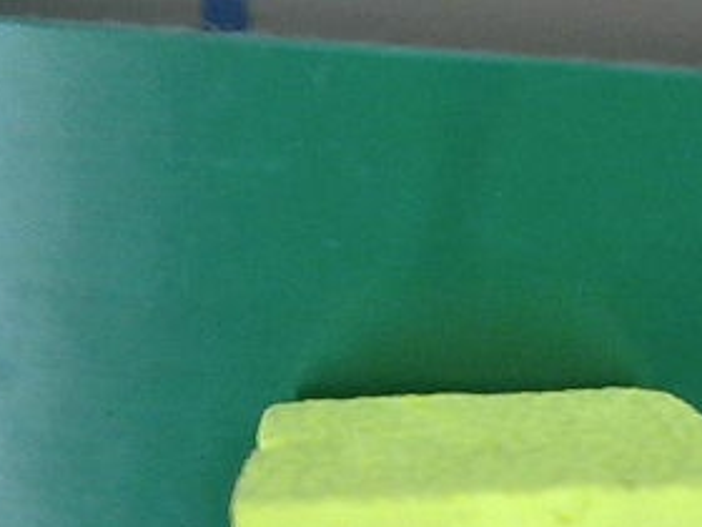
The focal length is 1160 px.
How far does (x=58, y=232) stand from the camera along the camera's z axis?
17.8cm

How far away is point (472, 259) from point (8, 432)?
0.076 meters

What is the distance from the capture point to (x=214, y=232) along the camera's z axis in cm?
17.8

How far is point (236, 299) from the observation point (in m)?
0.179

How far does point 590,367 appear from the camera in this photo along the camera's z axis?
18.0 centimetres

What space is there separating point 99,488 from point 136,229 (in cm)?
4.1

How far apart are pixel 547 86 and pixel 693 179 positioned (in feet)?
0.088

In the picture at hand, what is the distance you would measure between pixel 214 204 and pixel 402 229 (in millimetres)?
29

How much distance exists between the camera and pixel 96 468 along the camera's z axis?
181mm

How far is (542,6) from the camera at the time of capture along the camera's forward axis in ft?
0.814

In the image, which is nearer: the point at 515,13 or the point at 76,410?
the point at 76,410

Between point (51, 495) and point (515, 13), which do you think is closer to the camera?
point (51, 495)

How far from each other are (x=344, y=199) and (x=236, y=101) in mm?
22

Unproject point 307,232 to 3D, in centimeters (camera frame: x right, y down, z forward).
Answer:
(-0.7, -0.5, 17.8)

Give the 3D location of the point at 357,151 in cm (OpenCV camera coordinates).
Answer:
(0.1, -1.7, 17.6)

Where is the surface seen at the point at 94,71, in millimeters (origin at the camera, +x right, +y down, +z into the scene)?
(-38, -28, 175)

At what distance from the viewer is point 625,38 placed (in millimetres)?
248

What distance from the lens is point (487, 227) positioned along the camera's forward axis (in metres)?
0.177

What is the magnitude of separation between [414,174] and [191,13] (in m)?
0.091

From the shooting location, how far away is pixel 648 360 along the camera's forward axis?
7.07 inches
